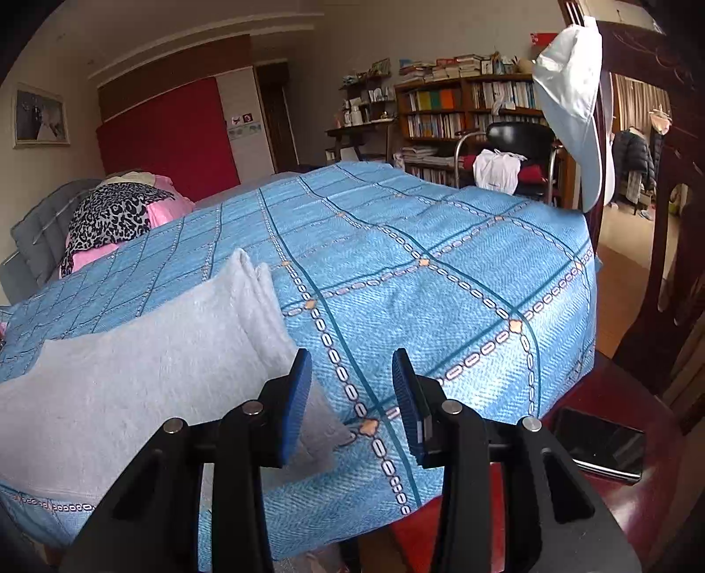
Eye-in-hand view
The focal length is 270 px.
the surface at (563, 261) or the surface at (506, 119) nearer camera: surface at (563, 261)
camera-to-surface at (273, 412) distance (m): 0.08
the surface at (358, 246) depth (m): 0.32
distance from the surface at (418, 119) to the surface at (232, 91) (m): 2.53
